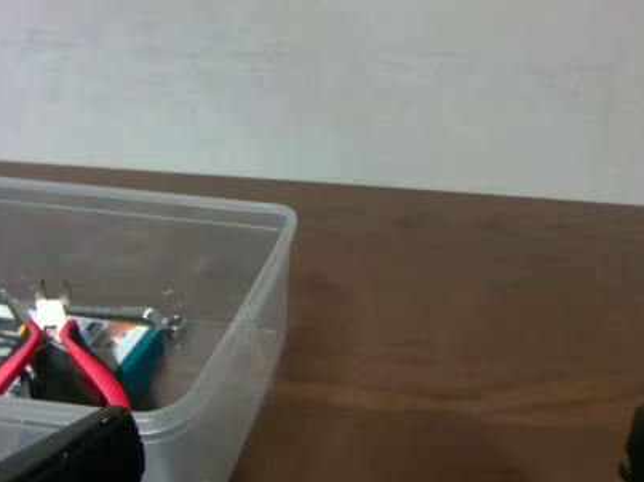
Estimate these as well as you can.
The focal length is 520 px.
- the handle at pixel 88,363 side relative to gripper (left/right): Left.
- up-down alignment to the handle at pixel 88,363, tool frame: 9.7 centimeters down.
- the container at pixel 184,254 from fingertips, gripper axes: 13.1 centimeters to the left, 7.4 centimeters down, 25.0 centimeters forward.
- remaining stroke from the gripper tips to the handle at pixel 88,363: 15.7 centimeters.
